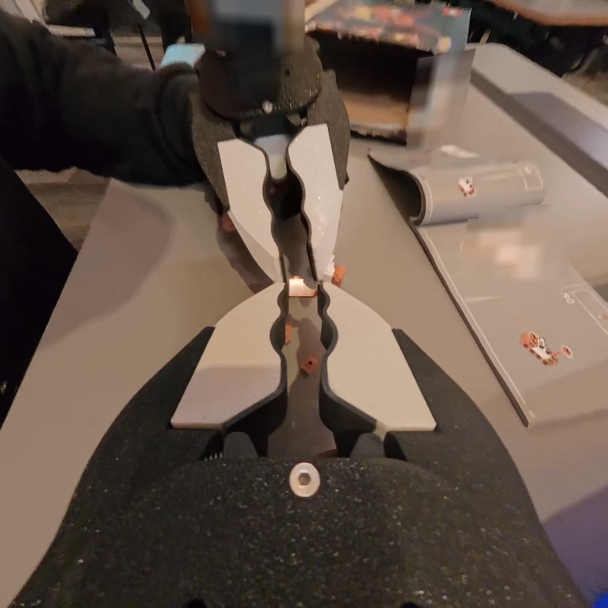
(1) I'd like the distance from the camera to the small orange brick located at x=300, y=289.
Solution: ~5.6 inches
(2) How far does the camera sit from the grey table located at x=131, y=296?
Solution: ~8.2 inches
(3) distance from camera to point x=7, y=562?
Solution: ~4.9 inches
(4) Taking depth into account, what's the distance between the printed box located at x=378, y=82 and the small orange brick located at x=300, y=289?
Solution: ~20.5 inches
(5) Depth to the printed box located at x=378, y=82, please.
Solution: ~18.1 inches
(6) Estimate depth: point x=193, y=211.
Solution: ~10.4 inches
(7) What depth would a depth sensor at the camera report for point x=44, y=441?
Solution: ~6.0 inches
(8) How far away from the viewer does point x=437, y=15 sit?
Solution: ~16.8 inches
